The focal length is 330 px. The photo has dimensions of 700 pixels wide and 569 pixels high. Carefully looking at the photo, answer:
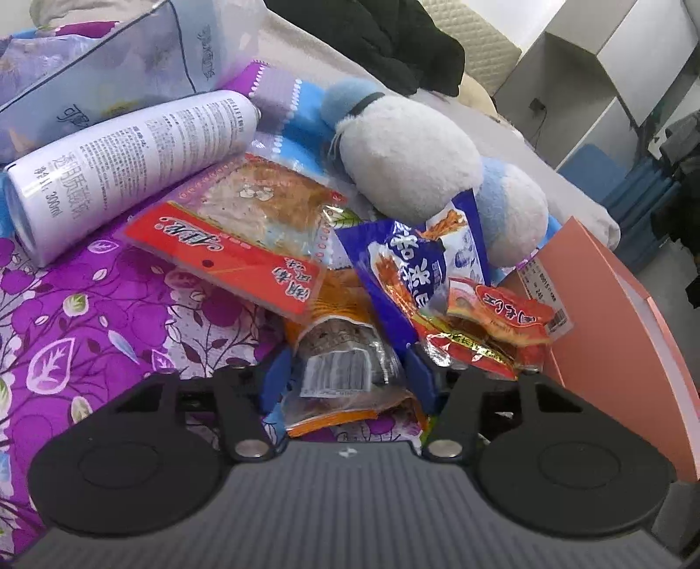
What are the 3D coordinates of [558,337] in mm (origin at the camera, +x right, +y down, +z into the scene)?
(188, 56, 247)

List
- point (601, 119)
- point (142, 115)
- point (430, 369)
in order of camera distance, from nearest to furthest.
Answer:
point (430, 369), point (142, 115), point (601, 119)

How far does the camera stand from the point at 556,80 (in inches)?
62.09

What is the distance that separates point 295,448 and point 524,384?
0.06 metres

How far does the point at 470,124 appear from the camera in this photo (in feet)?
2.05

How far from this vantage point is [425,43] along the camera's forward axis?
0.60 metres

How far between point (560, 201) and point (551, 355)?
21.04 inches

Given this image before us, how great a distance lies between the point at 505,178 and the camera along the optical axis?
282 mm

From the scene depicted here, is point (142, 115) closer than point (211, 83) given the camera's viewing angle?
Yes

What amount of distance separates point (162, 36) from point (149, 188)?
0.10 meters

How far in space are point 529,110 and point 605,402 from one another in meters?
2.23

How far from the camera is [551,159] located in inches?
66.35

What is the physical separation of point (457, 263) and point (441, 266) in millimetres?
23

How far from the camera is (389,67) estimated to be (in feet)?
1.63

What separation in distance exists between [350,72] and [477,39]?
1575mm

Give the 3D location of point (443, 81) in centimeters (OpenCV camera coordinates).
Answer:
(23.0, -47.0, 67.4)

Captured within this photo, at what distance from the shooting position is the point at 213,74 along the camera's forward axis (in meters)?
0.20

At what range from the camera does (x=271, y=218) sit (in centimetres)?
21.7

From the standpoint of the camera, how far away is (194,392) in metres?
0.08

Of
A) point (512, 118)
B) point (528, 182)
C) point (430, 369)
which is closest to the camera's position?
point (430, 369)

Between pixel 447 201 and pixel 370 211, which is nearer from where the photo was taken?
pixel 447 201

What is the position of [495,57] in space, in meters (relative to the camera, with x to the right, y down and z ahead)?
(0.854, -1.266, 1.467)

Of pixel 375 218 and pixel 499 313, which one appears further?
pixel 375 218
